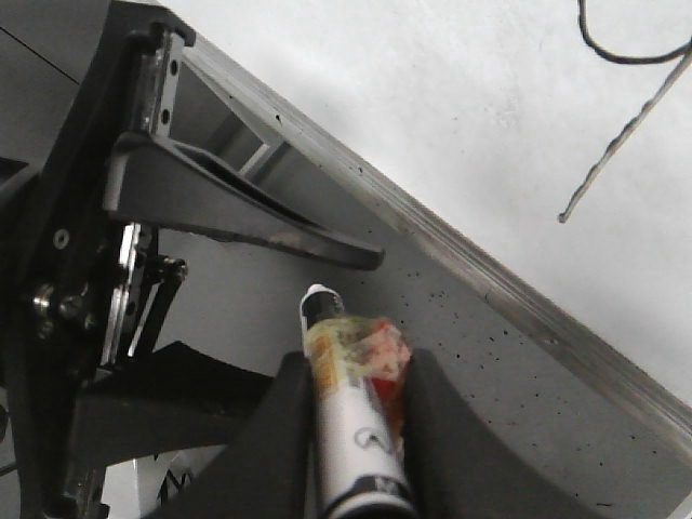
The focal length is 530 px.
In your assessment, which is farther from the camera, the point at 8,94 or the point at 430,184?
the point at 8,94

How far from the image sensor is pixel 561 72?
0.183 m

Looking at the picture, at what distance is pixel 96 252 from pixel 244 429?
9.6cm

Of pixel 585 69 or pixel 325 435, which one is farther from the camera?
pixel 585 69

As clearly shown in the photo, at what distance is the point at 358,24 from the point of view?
23.8cm

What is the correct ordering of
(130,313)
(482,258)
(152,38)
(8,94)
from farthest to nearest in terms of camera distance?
(8,94) > (482,258) > (130,313) > (152,38)

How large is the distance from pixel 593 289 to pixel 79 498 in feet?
0.632

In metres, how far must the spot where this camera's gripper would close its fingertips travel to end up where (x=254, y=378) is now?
0.064

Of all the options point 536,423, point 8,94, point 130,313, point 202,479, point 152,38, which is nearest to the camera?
point 202,479

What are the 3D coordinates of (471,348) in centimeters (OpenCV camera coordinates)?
(26.0, 21.5, 113.4)

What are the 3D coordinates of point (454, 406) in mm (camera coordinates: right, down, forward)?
(17, 26, 87)

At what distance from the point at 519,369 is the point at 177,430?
1.041m

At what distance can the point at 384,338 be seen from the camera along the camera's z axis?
0.364 ft

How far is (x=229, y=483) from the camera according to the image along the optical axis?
69 mm

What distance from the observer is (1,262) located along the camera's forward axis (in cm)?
13.5

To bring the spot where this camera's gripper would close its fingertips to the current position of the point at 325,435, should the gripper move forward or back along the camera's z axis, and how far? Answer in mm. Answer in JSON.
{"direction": "back", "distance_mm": 30}

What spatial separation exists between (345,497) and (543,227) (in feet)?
0.530

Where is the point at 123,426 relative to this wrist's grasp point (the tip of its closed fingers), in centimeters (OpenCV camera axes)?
(-6.6, 2.0, 3.7)

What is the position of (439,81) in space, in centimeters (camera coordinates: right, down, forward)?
(3.7, -6.9, 21.9)

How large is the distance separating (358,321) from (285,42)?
205 mm

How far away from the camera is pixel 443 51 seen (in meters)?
0.212

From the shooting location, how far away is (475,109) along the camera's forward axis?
21.2cm

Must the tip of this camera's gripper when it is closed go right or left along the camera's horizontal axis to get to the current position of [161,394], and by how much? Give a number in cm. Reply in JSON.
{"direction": "left", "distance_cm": 5.6}

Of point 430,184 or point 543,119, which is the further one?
point 430,184

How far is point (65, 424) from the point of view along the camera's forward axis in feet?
0.517

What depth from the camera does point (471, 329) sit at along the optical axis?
3.758 feet

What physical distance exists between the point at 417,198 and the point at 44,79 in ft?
3.004
